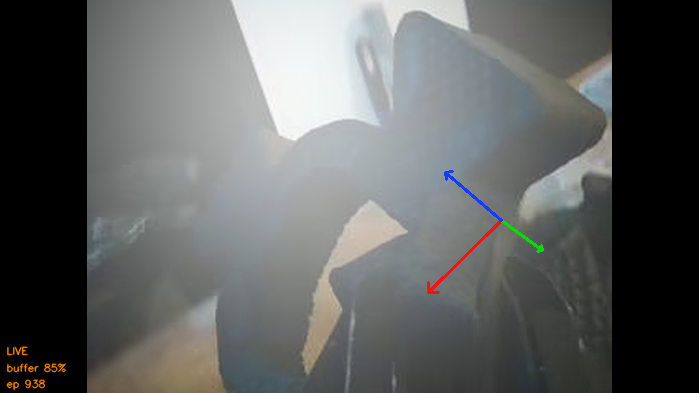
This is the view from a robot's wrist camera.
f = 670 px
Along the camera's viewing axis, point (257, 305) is 0.135 m out.
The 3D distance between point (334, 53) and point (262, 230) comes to 0.717 m.
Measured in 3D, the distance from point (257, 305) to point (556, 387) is 0.073 m.
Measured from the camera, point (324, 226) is 0.143 m away.
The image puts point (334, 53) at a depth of 0.833 m.
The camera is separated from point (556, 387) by 0.076 m.
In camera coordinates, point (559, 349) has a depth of 0.081 m.
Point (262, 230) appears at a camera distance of 0.140 m.
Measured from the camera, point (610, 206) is 0.118 m away.
